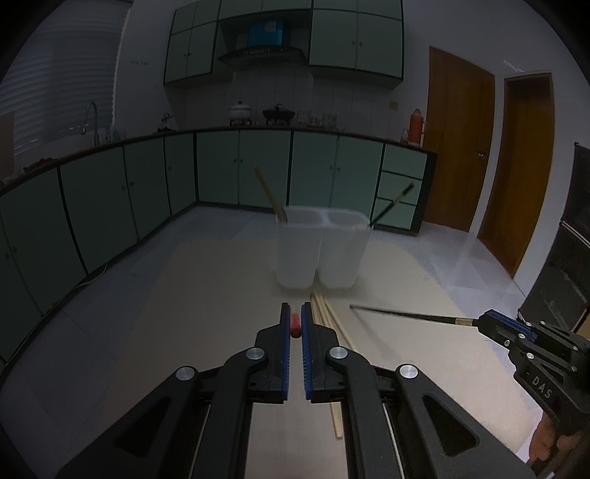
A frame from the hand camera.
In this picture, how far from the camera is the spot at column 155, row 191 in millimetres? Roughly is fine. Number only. 1442
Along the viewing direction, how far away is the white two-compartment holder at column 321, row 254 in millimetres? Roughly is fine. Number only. 359
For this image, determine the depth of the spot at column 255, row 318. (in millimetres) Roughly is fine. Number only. 317
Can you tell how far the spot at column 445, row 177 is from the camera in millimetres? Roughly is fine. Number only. 1933
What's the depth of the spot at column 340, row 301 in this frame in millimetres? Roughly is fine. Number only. 362
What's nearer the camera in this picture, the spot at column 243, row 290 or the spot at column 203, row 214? spot at column 243, row 290
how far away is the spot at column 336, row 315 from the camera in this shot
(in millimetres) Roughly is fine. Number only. 333
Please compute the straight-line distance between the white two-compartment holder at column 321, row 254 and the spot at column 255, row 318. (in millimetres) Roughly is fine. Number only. 143
